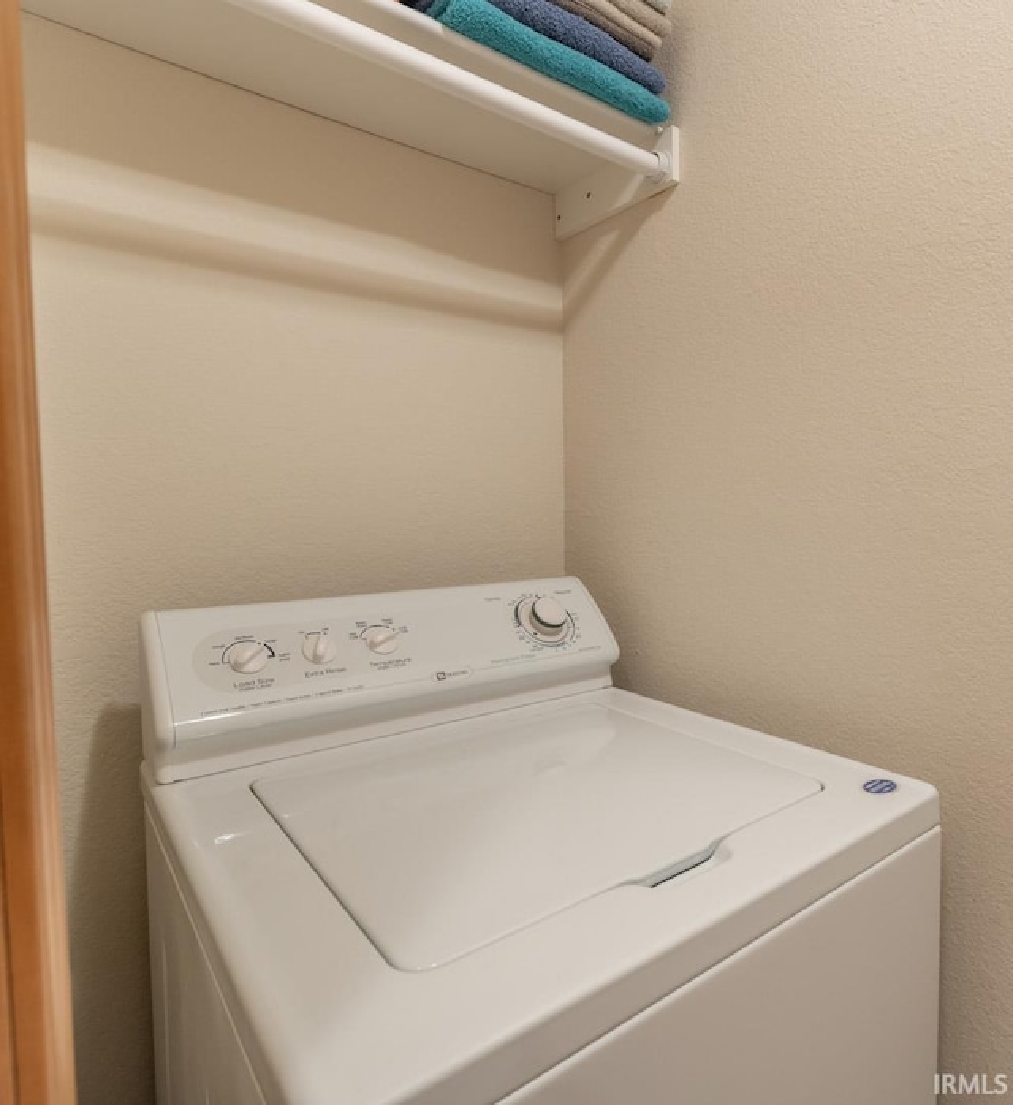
In camera coordinates, the spot at pixel (724,184) has a depth of 108.9 cm.
The washer lid located at (515,819) is at a depth of 78.0 cm.
Measured point to point, the washer control panel located at (364,654) and the shelf bracket located at (614,189) are 79.9 cm apart.
The distance between the lens and the spot at pixel (917,299) is 90.4 cm.
As the crow flies, the washer lid located at (515,819) to the spot at pixel (724,184) is 85.8 cm.
Between the washer control panel located at (364,654) and the shelf bracket located at (614,189), the nearer to the camera turns out to be the washer control panel.
Seen from the camera, the spot at pixel (360,721) lies at a depth of 97.1 cm.
